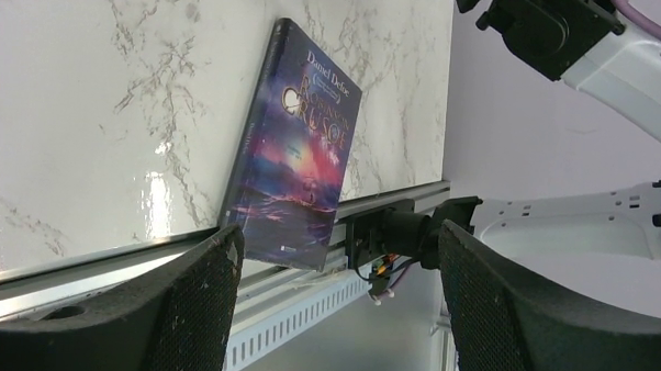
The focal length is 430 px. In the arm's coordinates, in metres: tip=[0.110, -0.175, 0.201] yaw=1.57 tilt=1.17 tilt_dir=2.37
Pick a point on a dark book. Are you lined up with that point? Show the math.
Dark book: pixel (284, 189)
Spot straight below the gripper: (54, 185)
Gap right in the picture: about 0.185 m
Gap up in the picture: about -0.029 m
Picture right, in the arm's axes = (cos(yaw), sin(yaw)) = (cos(1.57), sin(1.57)) = (0.001, 1.000)
Picture up, in the arm's axes = (-sin(yaw), cos(yaw)) = (-1.000, 0.001)
Move = gap right * picture right + gap up * picture up = 0.185 * (0.001, 1.000) + (-0.029) * (-1.000, 0.001) = (0.029, 0.185) m
Goal = tip + move = (0.110, -0.175) + (0.029, 0.185) = (0.139, 0.010) m
Length of the move = sqrt(0.029^2 + 0.185^2) = 0.187 m
Lined up (within 0.02 m)? 0.187 >= 0.02, so no
